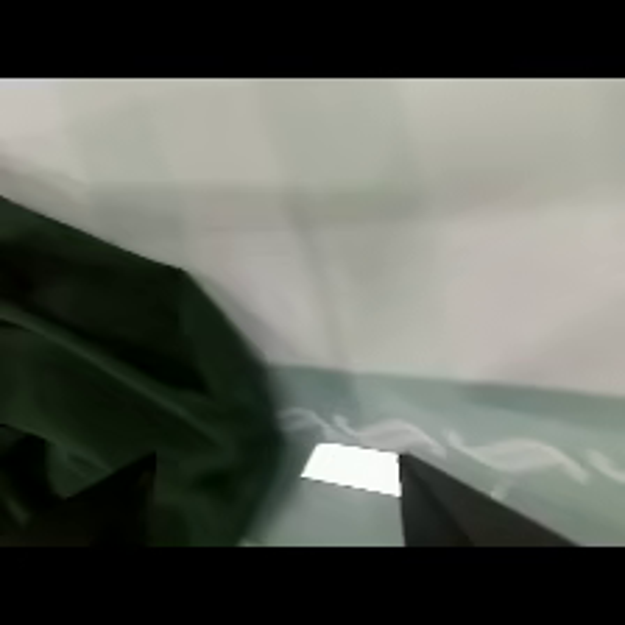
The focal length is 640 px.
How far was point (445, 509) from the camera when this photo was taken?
15.7 centimetres

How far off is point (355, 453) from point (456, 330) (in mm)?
61

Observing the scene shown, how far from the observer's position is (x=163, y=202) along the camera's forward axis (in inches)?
8.42

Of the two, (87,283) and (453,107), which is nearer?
(453,107)

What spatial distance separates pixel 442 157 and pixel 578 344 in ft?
0.178

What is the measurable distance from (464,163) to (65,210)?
0.522ft

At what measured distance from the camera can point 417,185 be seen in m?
0.157

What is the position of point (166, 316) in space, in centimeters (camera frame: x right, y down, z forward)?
(-3.7, -1.1, 22.5)

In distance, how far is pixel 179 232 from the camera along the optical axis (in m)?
0.215

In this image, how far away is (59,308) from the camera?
240 millimetres

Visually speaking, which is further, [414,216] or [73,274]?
[73,274]

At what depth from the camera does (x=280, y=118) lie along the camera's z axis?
0.173 meters

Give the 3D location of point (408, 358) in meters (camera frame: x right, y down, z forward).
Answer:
(0.039, 0.003, 0.181)

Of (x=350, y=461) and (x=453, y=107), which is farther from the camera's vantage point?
(x=350, y=461)

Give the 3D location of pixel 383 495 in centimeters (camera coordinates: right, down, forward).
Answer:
(3.7, 4.8, 20.9)

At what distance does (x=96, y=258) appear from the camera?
0.238 meters

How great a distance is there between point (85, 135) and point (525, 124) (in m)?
0.149

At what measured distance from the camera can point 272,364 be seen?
215 mm

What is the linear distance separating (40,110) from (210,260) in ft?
0.285

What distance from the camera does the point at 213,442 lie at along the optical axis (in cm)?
22.8

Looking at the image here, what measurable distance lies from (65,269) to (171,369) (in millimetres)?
57
